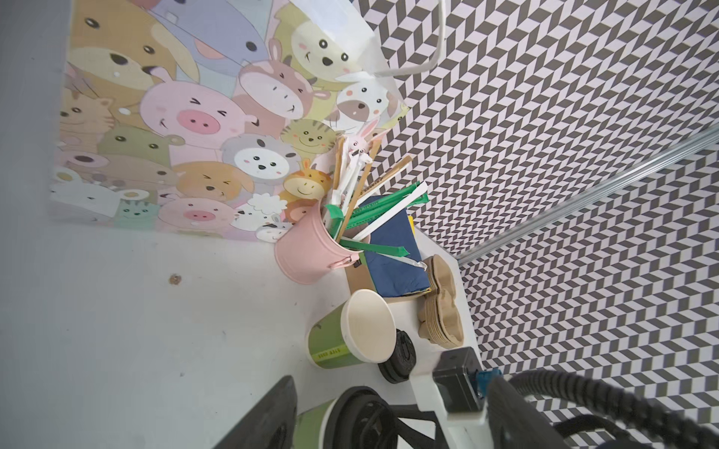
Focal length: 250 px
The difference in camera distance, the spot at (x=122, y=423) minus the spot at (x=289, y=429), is 5 inches.
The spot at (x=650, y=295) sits 24 inches from the camera.
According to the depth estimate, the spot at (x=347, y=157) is 11 inches from the camera.
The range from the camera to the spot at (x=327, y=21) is 6 inches.
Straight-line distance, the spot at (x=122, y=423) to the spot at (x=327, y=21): 13 inches.
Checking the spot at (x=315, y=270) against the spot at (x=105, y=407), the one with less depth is the spot at (x=105, y=407).
